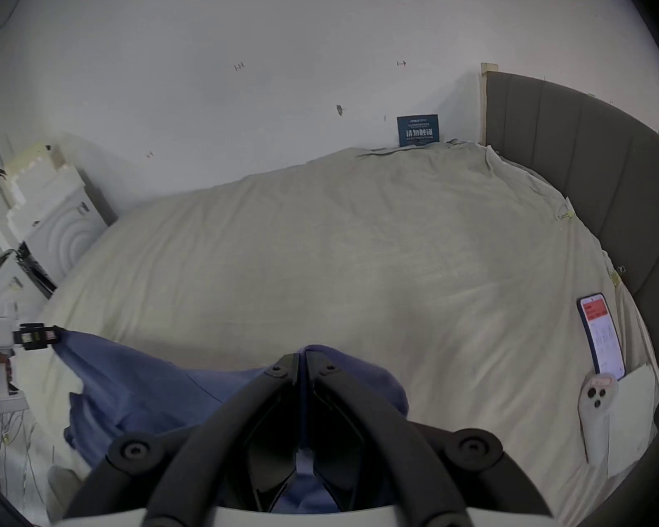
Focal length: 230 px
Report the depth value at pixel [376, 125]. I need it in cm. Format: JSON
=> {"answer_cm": 82}
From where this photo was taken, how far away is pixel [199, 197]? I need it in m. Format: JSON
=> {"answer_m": 0.87}
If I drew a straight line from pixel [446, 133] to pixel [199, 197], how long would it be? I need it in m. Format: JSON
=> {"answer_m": 1.08}
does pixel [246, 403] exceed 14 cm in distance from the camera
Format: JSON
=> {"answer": false}
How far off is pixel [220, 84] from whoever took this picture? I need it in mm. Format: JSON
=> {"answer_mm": 687}
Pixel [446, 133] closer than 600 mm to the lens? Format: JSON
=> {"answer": false}
